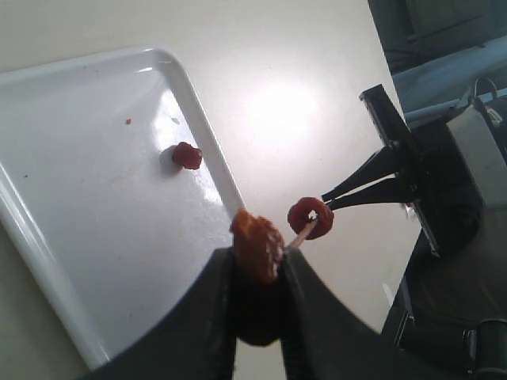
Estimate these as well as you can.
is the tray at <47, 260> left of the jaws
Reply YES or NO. YES
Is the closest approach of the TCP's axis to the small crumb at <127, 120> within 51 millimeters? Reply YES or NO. NO
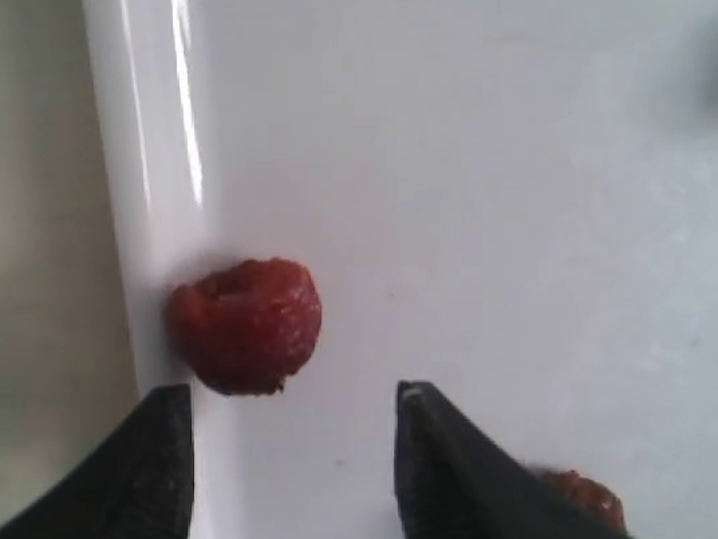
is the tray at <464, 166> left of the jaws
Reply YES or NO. NO
